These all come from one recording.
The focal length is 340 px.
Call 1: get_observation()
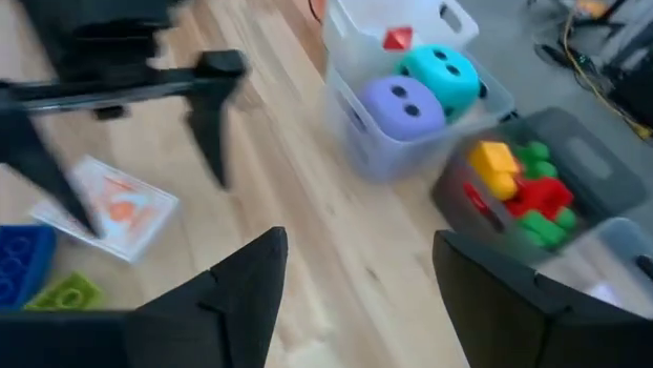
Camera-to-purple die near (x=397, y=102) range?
about 0.342m

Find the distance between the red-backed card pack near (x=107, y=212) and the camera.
about 0.285m

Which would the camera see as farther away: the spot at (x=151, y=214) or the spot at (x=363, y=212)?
the spot at (x=363, y=212)

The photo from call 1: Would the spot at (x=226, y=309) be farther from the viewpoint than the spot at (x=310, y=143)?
no

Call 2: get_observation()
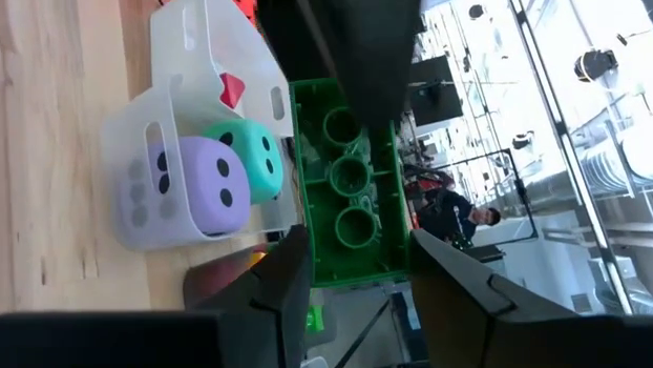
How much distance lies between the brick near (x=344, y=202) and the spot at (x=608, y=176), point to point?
about 4.375m

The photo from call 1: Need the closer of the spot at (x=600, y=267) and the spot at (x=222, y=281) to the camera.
the spot at (x=222, y=281)

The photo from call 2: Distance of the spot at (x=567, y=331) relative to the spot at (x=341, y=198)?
about 0.072m

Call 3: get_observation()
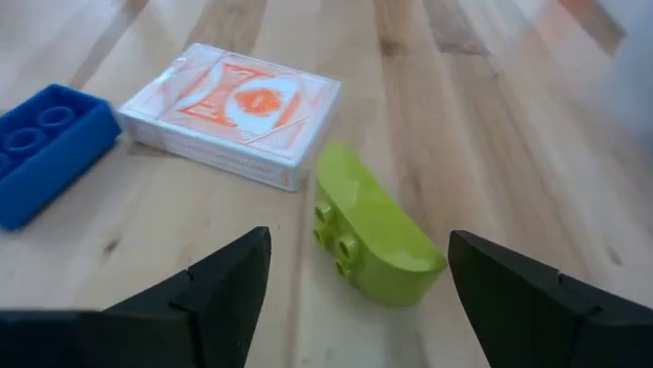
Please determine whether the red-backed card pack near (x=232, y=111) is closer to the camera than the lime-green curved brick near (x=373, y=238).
no

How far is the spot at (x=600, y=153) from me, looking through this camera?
about 0.191m

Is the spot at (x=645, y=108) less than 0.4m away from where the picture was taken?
yes

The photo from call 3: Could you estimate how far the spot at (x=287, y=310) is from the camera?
about 0.128m

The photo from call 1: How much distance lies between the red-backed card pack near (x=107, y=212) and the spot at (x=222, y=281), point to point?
about 0.269m

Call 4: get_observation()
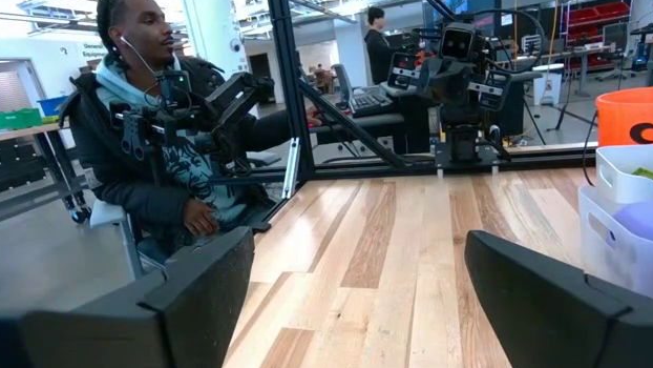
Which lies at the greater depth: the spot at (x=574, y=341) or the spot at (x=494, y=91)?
the spot at (x=494, y=91)

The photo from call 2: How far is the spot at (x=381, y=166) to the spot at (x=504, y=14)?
about 4.778m

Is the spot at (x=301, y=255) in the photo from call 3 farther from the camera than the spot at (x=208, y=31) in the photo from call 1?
no

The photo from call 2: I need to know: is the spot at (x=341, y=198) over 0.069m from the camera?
yes

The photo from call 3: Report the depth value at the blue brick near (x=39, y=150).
about 0.143m

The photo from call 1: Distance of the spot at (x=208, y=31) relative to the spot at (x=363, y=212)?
about 0.332m

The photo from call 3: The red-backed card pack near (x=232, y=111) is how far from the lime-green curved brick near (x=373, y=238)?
about 0.097m

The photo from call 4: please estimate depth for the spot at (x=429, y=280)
about 0.401m

